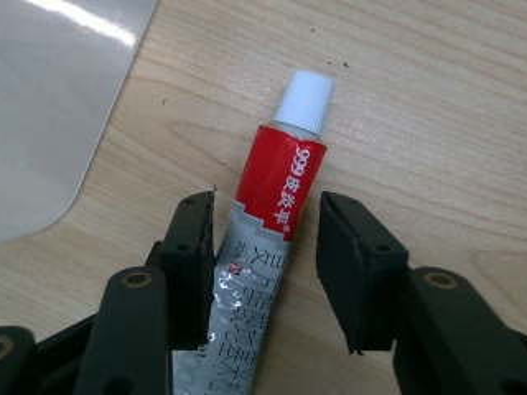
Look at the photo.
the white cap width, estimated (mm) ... 13
